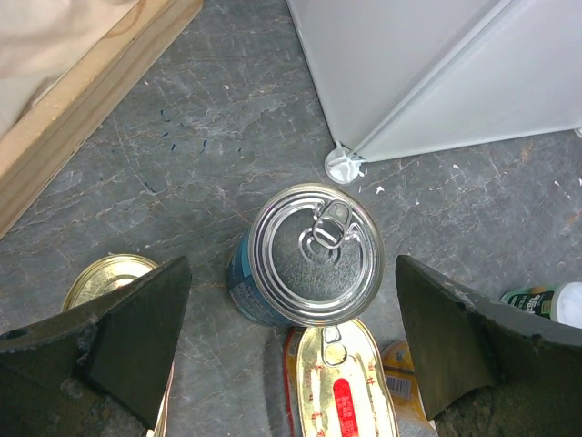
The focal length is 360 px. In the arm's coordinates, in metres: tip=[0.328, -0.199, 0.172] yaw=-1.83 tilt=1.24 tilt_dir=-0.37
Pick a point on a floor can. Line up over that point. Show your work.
Floor can: pixel (306, 268)
Going straight down, the gripper lands at: (262, 282)
Gap right in the picture ≈ 0.025 m
Gap up in the picture ≈ 0.010 m
Picture right, in the arm's axes = (cos(yaw), sin(yaw)) = (cos(-1.83), sin(-1.83)) = (-0.256, -0.967)
Picture up, in the arm's axes = (-sin(yaw), cos(yaw)) = (0.967, -0.256)
Move = gap right * picture right + gap up * picture up = 0.025 * (-0.256, -0.967) + 0.010 * (0.967, -0.256) = (0.003, -0.027) m
New position = tip + move = (0.328, -0.199) + (0.003, -0.027) = (0.331, -0.226) m
Length of the move = sqrt(0.003^2 + (-0.027)^2) = 0.027 m
Lined up already (within 0.02 m)? 0.027 >= 0.02, so no
